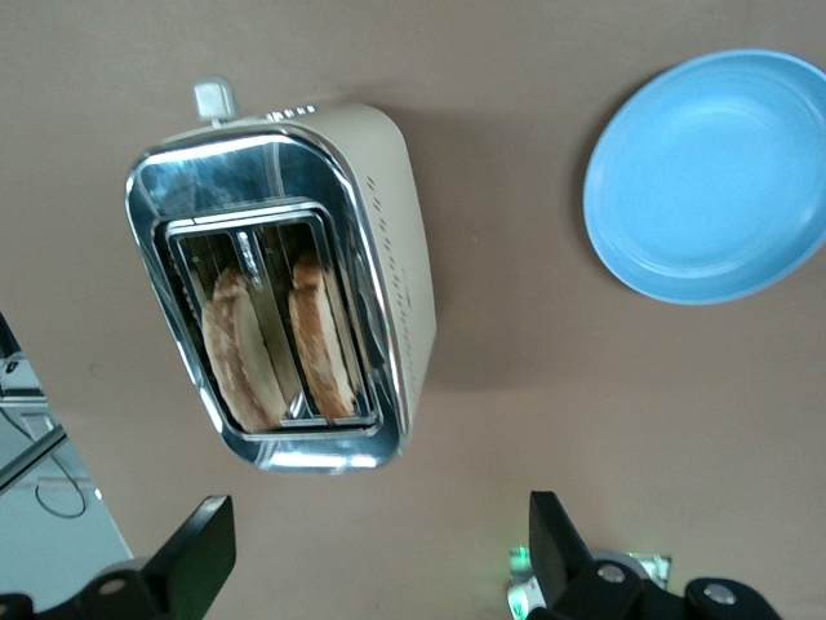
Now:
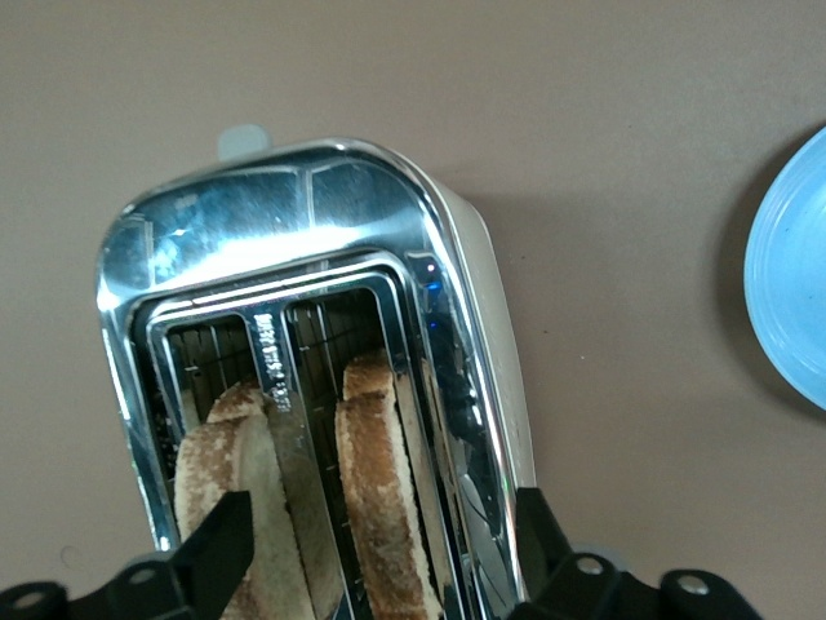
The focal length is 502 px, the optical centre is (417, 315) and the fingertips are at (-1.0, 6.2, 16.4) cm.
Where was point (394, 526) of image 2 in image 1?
[322, 356]
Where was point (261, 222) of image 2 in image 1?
[236, 178]
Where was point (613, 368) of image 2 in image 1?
[495, 247]
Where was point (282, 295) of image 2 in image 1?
[252, 222]
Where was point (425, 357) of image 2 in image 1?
[341, 262]
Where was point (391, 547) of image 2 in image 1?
[320, 365]
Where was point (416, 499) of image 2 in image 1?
[338, 340]
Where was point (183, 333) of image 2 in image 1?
[189, 239]
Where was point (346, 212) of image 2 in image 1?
[291, 176]
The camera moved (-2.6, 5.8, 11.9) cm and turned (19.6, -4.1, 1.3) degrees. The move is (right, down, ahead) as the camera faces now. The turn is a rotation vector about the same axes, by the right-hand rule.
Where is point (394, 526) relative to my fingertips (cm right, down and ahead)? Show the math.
Match in image 1: (322, 356)
Lens distortion: small
Corrected for the turn = (322, 356) rotated by (-19.6, 4.1, -1.3) degrees = (355, 542)
Disparity in x = 355 - 394 = -39 px
Pixels from centre = 355 - 417 = -62 px
Depth = (focal length * move right - pixels from centre * move ahead) / disparity = (502 * (-2.6) - (-62) * 11.9) / (-39) = (-1305.2 - (-737.8)) / (-39) = -567.4 / (-39) = 14.5 cm
Right of the camera = (x - centre x) * depth / focal length = (394 - 417) * 14.5 / 502 = -0.7 cm
Down from the camera = (y - centre y) * depth / focal length = (526 - 315) * 14.5 / 502 = 6.1 cm
From the fingertips = (right, down, depth) - fingertips = (-0.7, 6.1, 14.5) - (-1.0, 6.2, 16.4) = (0.3, -0.1, -1.9) cm
Would closing now pinch that exact spot? yes
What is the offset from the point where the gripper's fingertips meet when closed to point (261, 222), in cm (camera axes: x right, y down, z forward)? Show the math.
Match in image 1: (236, 178)
Lens distortion: small
Corrected for the turn = (236, 178) rotated by (-19.6, 4.1, -1.3) degrees = (280, 358)
Disparity in y = 358 - 222 = 136 px
Pixels from centre = 358 - 315 = 43 px
Depth = (focal length * move down - pixels from centre * move ahead) / disparity = (502 * 5.8 - 43 * 11.9) / 136 = (2911.6 - 511.7) / 136 = 2399.9 / 136 = 17.6 cm
Right of the camera = (x - centre x) * depth / focal length = (261 - 417) * 17.6 / 502 = -5.5 cm
Down from the camera = (y - centre y) * depth / focal length = (222 - 315) * 17.6 / 502 = -3.3 cm
From the fingertips = (right, down, depth) - fingertips = (-5.5, -3.3, 17.6) - (-1.0, 6.2, 16.4) = (-4.5, -9.5, 1.2) cm
Would closing now pinch that exact spot? no
